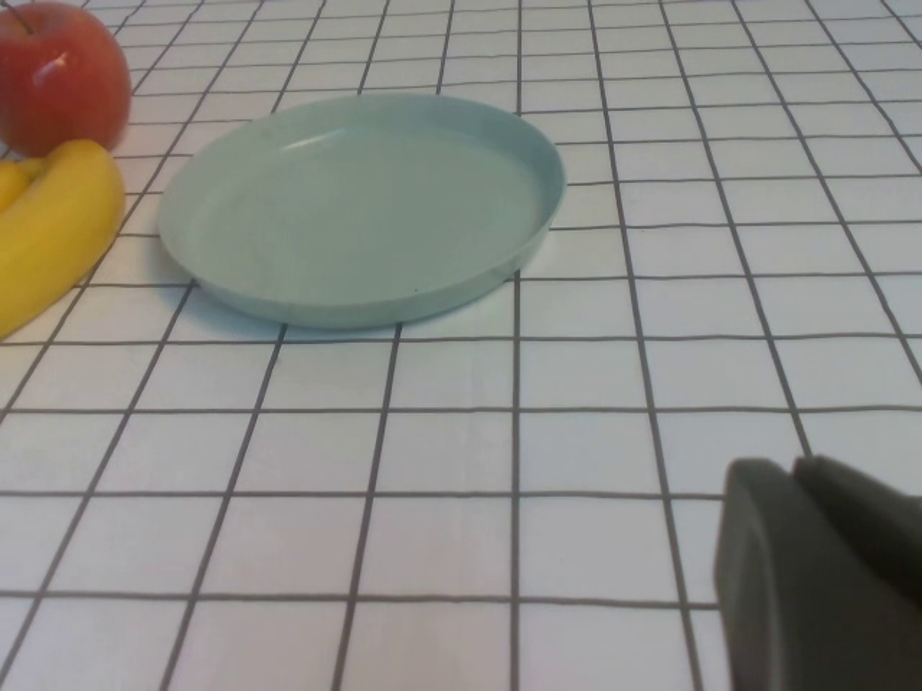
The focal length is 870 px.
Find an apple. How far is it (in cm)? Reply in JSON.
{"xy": [65, 82], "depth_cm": 42.3}
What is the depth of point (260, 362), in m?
0.34
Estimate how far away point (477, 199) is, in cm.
41.9
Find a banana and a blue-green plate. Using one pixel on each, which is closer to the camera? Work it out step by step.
Banana: pixel (59, 226), depth ≈ 37.0 cm
Blue-green plate: pixel (353, 212), depth ≈ 41.7 cm
Compare the depths: 37.0 < 41.7
Answer: banana
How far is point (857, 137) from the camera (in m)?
0.45
